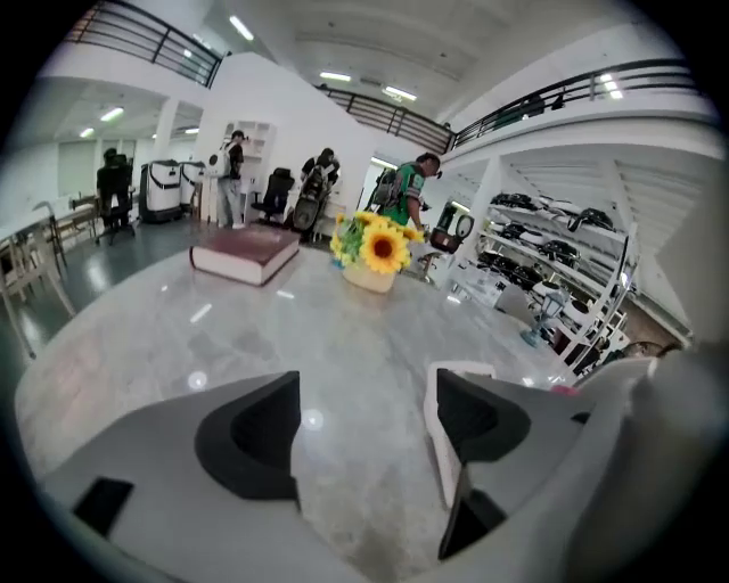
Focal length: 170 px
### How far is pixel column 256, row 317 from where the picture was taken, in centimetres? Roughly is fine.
Approx. 22 centimetres

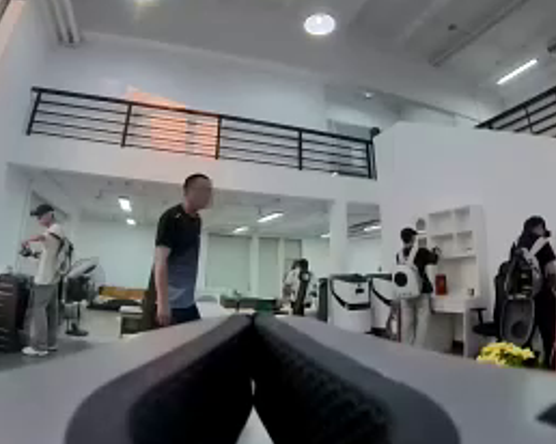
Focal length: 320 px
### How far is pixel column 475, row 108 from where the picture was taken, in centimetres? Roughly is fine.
Approx. 655 centimetres

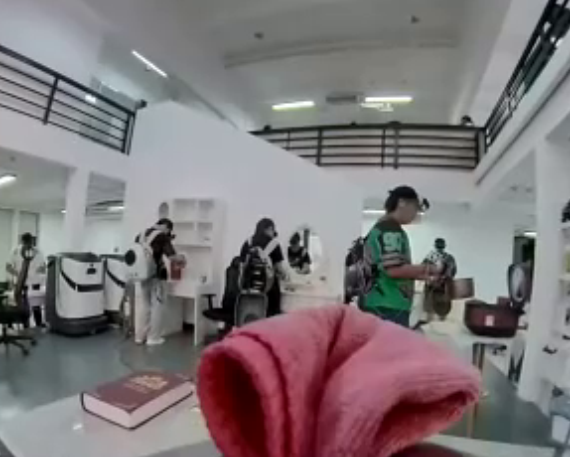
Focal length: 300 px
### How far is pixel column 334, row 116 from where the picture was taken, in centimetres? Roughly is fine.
Approx. 650 centimetres

